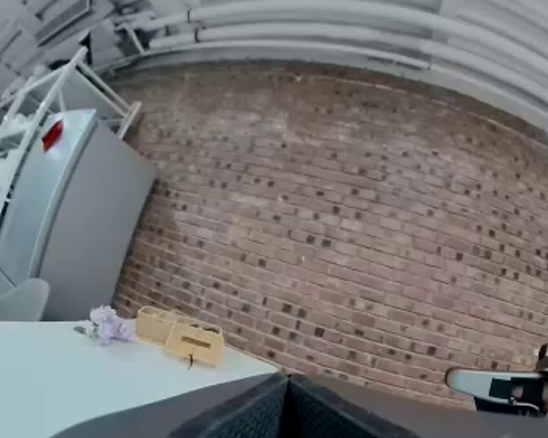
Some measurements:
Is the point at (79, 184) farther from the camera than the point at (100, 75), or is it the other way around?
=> the point at (100, 75)
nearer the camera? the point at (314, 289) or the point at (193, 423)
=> the point at (193, 423)
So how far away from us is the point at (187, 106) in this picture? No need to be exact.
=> 162cm
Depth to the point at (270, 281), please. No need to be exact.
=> 110cm
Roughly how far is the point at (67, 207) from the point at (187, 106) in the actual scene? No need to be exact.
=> 110cm
